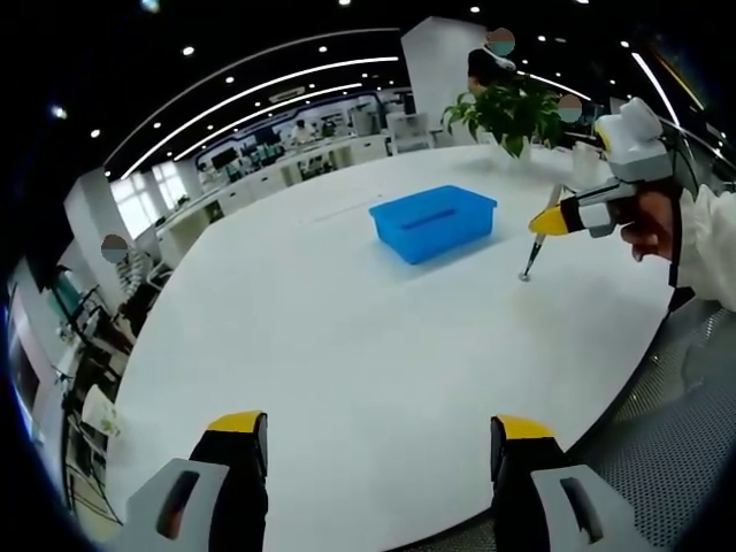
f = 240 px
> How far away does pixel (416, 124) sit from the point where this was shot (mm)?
2224 mm
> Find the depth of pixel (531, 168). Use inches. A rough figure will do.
24 in
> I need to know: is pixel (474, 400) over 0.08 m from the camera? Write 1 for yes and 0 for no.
1
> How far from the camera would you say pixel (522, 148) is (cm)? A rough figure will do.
50 cm
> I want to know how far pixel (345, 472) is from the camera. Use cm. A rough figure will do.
15 cm
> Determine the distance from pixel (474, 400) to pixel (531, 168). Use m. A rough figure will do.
0.82 m
